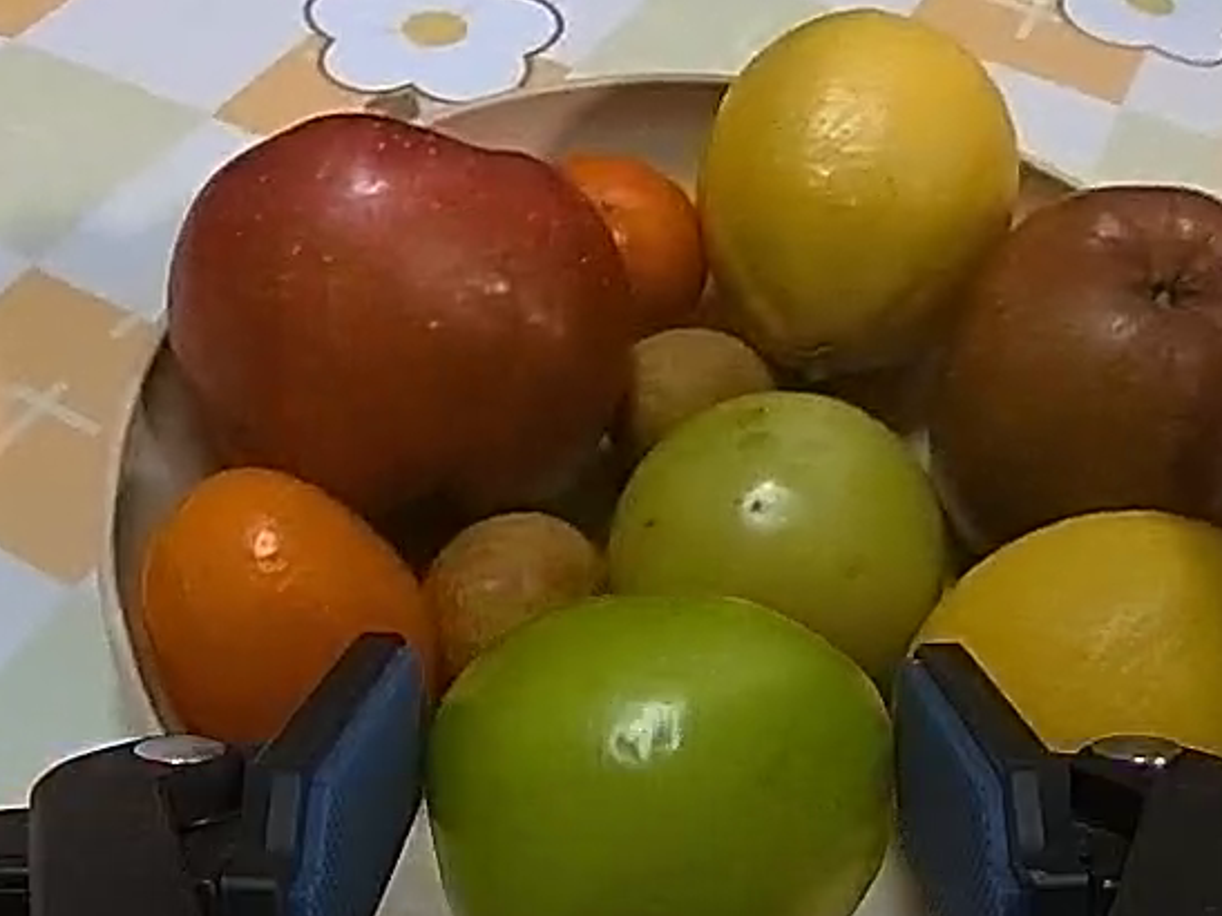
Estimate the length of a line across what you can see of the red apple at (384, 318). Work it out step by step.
Real size ≈ 6.7 cm
Edges: (174, 264), (626, 380)
Apparent size = √((626 − 174)² + (380 − 264)²) = 467 px
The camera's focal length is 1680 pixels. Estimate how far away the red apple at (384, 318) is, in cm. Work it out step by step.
Depth = focal length × real size ÷ apparent size = 1680 × 6.7 ÷ 467 = 24.1 cm
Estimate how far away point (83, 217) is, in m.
0.310
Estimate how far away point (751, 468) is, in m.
0.223
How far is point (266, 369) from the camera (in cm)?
22.6
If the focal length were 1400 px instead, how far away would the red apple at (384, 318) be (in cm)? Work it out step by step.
Depth = focal length × real size ÷ apparent size = 1400 × 6.7 ÷ 467 = 20.1 cm
